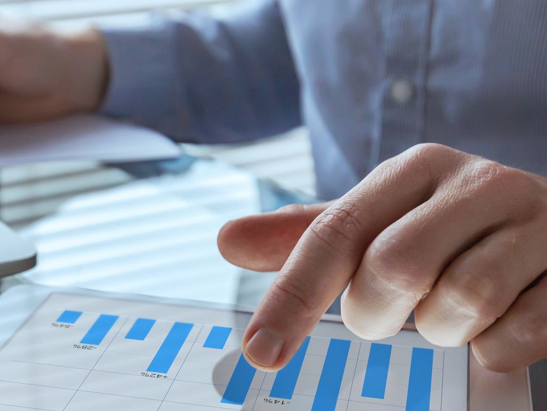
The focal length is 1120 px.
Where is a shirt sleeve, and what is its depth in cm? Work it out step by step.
Location: (206, 73)
Edge pixels: (110, 76), (295, 73)
Apparent span = √((295 - 110)² + (76 - 73)²) = 185 px
True span ≈ 14.1 cm
Depth = focal length × true span / apparent span = 1120 × 14.1 / 185 = 85.4 cm
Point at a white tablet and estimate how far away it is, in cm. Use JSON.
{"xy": [229, 405], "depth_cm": 45.1}
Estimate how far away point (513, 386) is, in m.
0.464
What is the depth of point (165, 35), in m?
0.836
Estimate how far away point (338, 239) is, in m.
0.465
